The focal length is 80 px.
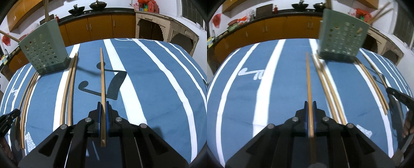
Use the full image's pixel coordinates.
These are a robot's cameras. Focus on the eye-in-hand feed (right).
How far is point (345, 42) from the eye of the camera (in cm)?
18.1

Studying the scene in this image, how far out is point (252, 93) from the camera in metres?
0.13

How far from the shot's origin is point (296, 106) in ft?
0.42

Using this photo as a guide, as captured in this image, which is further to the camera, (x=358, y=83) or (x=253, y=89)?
(x=358, y=83)

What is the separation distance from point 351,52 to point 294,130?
246 mm

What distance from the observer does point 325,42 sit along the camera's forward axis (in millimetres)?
183

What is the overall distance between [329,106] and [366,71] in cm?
18.9

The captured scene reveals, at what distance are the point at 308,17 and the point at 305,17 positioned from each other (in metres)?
0.04

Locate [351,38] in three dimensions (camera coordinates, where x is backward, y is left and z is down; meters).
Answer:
(-0.169, -0.112, -0.123)

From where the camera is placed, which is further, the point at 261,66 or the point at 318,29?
the point at 318,29

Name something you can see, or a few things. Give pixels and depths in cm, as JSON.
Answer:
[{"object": "wooden chopstick", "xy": [308, 77], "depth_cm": 16.5}, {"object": "green perforated utensil holder", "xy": [342, 37], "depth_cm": 16.8}]

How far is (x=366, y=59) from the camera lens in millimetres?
279

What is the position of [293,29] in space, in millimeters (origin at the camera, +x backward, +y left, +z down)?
(-1070, 270, -899)

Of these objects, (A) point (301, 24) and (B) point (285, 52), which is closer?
(B) point (285, 52)

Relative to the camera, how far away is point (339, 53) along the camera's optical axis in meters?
0.21

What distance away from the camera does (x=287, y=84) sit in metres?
0.15

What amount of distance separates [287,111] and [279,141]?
2.94 inches

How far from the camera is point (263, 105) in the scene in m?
0.12
